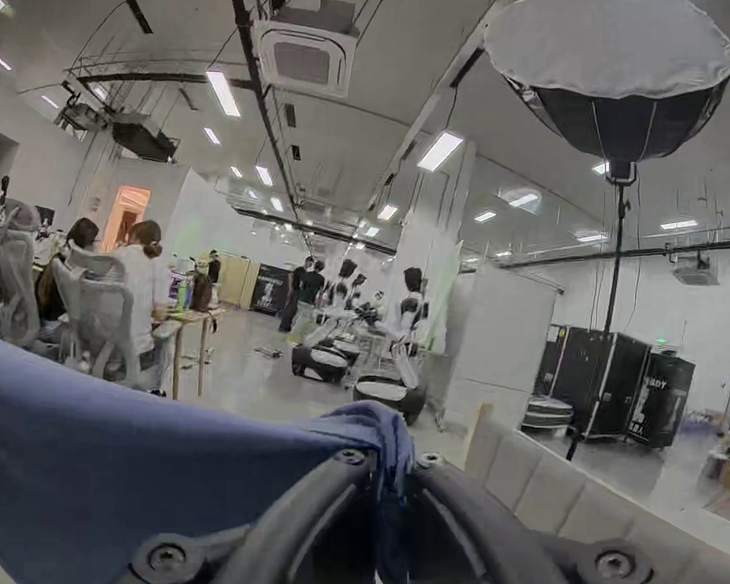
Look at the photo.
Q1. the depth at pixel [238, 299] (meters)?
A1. 7.295

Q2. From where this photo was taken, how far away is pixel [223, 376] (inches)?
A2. 117.6

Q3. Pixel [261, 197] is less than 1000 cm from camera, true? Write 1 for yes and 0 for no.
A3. 1

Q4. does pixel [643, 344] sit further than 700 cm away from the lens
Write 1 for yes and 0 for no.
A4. 0

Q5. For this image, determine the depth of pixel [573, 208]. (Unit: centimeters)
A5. 647.4

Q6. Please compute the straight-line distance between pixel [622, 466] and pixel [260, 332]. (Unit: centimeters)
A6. 607.1

